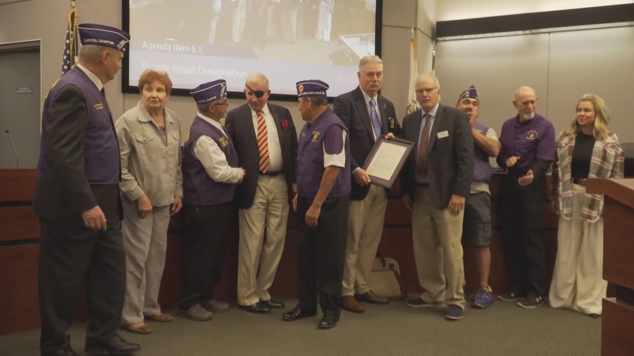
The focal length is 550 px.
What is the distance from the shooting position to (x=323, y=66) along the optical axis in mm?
5867

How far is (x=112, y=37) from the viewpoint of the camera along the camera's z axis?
8.42ft

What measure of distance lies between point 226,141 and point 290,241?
1030mm

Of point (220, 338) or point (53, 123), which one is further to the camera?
point (220, 338)

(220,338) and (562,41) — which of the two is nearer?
(220,338)

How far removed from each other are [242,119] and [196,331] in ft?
4.59

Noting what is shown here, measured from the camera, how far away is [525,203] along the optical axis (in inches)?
159

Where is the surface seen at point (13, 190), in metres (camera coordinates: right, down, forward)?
(-1.74, 0.07, 3.17)

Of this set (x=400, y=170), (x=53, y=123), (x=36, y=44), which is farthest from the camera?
(x=36, y=44)

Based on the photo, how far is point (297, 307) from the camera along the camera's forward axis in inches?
141

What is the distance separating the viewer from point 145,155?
321 centimetres

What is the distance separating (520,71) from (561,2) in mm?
866

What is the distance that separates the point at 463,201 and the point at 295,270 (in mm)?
1354

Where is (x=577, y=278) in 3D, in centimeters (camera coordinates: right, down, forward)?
(186, 72, 394)

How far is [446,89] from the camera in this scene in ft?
22.7

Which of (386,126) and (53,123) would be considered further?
(386,126)

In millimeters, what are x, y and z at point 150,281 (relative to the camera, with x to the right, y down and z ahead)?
(-1031, 639, 3404)

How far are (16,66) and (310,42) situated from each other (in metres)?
2.97

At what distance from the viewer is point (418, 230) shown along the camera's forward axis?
3.93m

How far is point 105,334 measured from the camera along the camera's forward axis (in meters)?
2.69

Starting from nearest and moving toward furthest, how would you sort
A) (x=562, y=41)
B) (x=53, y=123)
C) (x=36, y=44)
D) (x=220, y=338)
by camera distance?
1. (x=53, y=123)
2. (x=220, y=338)
3. (x=36, y=44)
4. (x=562, y=41)

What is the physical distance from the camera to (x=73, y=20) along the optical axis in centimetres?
436

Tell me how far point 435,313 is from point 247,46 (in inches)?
127
